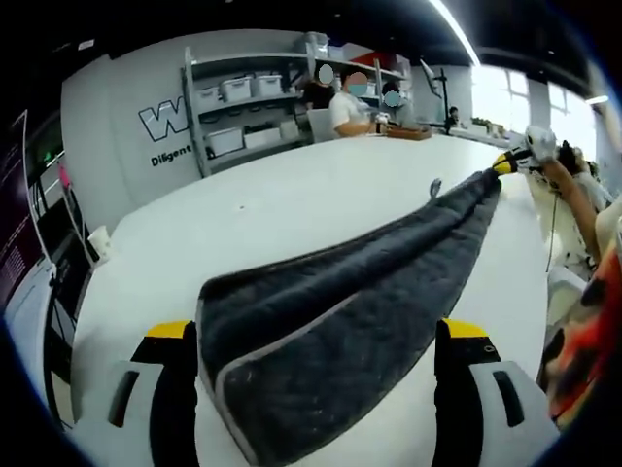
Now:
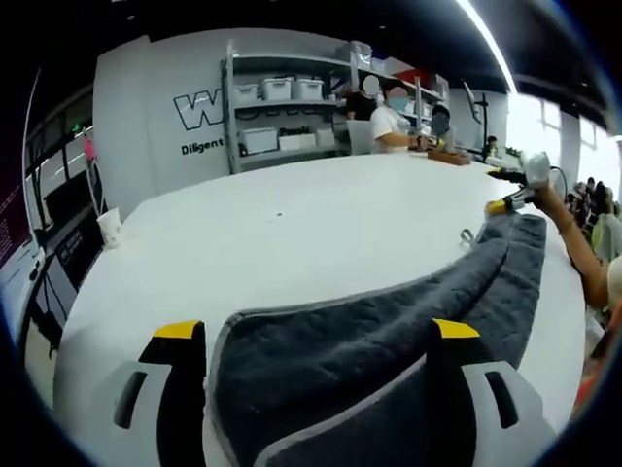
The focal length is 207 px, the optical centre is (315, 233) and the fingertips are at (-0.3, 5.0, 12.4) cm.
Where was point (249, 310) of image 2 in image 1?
[216, 278]
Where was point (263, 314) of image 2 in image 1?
[228, 278]
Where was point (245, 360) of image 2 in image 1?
[217, 313]
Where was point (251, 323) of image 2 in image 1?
[219, 288]
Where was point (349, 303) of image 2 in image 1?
[298, 262]
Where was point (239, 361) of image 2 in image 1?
[213, 315]
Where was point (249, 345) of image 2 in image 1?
[219, 303]
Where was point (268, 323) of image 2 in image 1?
[234, 287]
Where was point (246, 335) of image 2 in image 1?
[216, 297]
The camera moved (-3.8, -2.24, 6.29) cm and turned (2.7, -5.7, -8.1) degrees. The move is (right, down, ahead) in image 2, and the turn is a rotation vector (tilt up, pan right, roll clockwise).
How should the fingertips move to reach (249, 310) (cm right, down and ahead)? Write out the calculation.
Same point in image 1: (216, 278)
Lens distortion: too large to triangulate
Estimated depth ≈ 19.0 cm
Right of the camera ≈ -6.6 cm
Down from the camera ≈ 7.7 cm
From the fingertips = (right, down, depth) − fingertips = (-6.6, 7.7, 19.0) − (-0.3, 5.0, 12.4) = (-6.3, 2.7, 6.6) cm
Between the fingers? no
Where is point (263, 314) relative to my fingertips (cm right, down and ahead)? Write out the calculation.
Same point in image 1: (228, 278)
Lens distortion: small
Corrected for the turn = (228, 278) rotated by (-2.7, 5.7, 8.1) degrees = (245, 275)
Parallax in y = 275 − 314 = -39 px
Pixels from centre = 275 − 233 = 42 px
Depth = (focal length × move down − pixels from centre × move ahead) ÷ parallax = (207 × (-2.24) − 42 × 6.29) ÷ (-39) = (-463.68 − 264.18) ÷ (-39) = -727.86 ÷ (-39) = 18.7 cm
Right of the camera ≈ -5.0 cm
Down from the camera ≈ 7.9 cm
From the fingertips = (right, down, depth) − fingertips = (-5.0, 7.9, 18.7) − (-0.3, 5.0, 12.4) = (-4.7, 2.9, 6.3) cm
Between the fingers? no
